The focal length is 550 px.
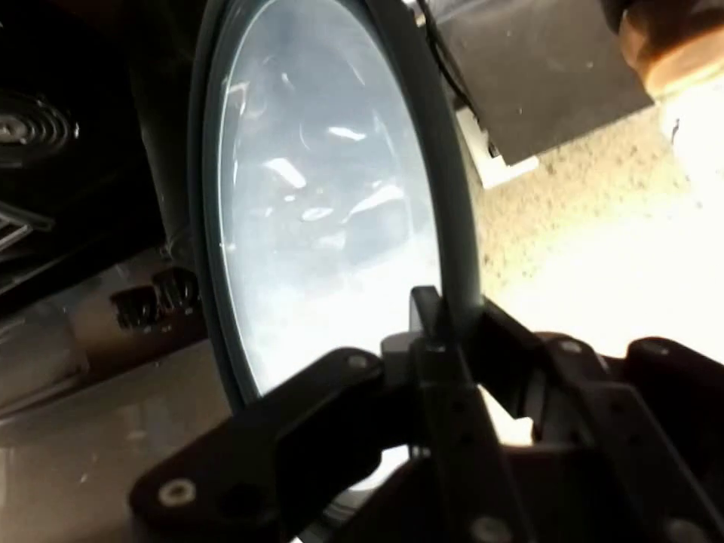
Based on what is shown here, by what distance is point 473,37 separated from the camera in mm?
535

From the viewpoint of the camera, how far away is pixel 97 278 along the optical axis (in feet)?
2.498

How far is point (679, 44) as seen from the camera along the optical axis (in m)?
0.351

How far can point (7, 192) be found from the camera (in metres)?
0.665

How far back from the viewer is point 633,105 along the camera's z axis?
1.708 ft

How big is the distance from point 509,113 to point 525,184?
114 millimetres

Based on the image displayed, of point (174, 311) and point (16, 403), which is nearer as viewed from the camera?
point (174, 311)

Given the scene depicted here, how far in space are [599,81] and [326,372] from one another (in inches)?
19.88

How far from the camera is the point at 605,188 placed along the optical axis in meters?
0.610

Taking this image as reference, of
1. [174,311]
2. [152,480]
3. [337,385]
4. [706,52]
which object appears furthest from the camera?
[174,311]

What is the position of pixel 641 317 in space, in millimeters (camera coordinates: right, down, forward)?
(299, 49, 596)

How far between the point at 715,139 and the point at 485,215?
314 millimetres

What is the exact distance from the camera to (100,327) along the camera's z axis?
75.8cm

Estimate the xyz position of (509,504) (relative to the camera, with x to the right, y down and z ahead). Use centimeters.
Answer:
(2.0, 3.1, 7.3)

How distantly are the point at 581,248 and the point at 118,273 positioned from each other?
587 millimetres

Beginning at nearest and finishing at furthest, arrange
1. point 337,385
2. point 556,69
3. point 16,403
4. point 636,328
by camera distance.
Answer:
point 337,385, point 556,69, point 636,328, point 16,403

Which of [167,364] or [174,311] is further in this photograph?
[167,364]

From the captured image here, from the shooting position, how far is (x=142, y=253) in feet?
2.386

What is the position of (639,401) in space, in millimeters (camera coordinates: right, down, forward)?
(50, 23, 100)

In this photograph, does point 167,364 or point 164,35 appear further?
point 167,364

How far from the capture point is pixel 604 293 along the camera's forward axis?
610 mm

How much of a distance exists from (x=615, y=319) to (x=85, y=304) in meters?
0.683

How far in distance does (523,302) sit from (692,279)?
0.564 feet
